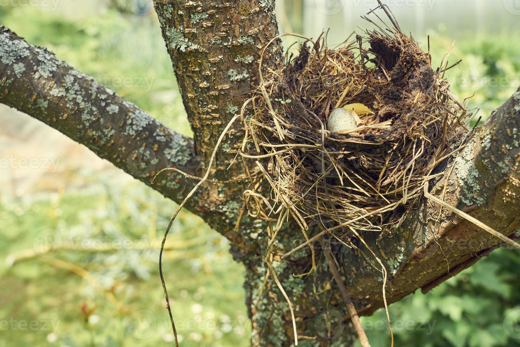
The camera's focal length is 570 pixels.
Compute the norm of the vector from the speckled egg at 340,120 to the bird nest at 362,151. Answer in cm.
4.2
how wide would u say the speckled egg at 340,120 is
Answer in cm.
2.1
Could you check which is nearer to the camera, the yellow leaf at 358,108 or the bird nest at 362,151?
bird nest
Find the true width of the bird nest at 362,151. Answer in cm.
14.5
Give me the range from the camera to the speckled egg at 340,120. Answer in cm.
43.4
